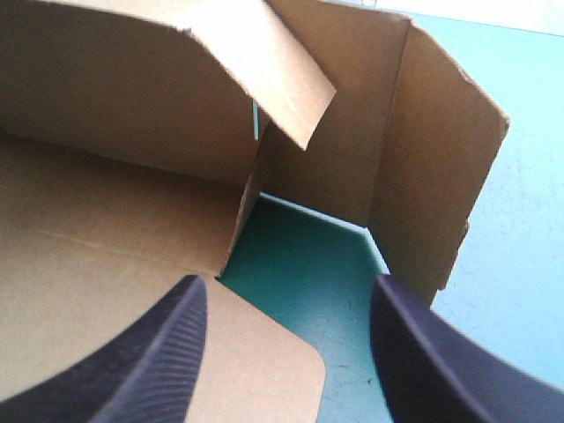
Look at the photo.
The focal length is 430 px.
In a straight line, how far is the box at [136, 167] from the fingertips?
Estimated at 0.328m.

